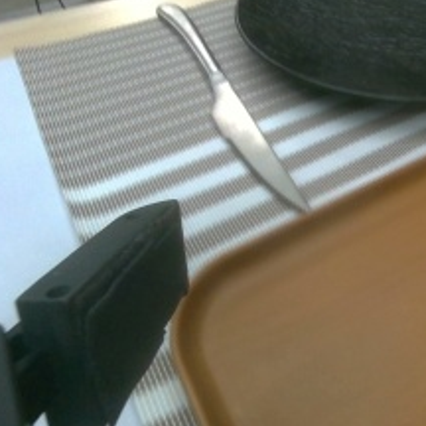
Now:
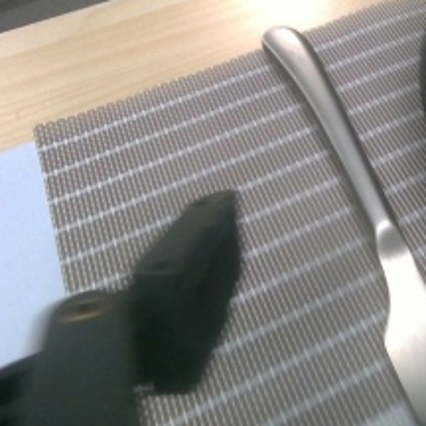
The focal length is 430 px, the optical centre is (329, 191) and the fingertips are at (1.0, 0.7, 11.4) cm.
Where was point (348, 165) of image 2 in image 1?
[199, 55]
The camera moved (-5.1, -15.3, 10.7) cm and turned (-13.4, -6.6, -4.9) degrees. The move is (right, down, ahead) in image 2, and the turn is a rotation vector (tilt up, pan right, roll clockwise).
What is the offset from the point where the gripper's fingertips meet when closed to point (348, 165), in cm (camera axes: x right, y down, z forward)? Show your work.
In image 1: (199, 55)
Lens distortion: small
Without the rotation = (199, 55) rotated by (13.4, 6.6, 4.9) degrees = (258, -71)
Shift in y = -71 − 165 = -236 px
Pixels from centre = -71 − 191 = -262 px
Depth = (focal length × move down − pixels from centre × move ahead) ÷ shift = (430 × (-15.3) − (-262) × 10.7) ÷ (-236) = (-6579 − (-2803.4)) ÷ (-236) = -3775.6 ÷ (-236) = 16.0 cm
Right of the camera = (x − centre x) × depth ÷ focal length = (348 − 329) × 16.0 ÷ 430 = 0.7 cm
Down from the camera = (y − centre y) × depth ÷ focal length = (165 − 191) × 16.0 ÷ 430 = -1.0 cm
Offset = (right, down, depth) − fingertips = (0.7, -1.0, 16.0) − (1.0, 0.7, 11.4) = (-0.3, -1.7, 4.6) cm
If I closed now, would that point be between the fingertips? no
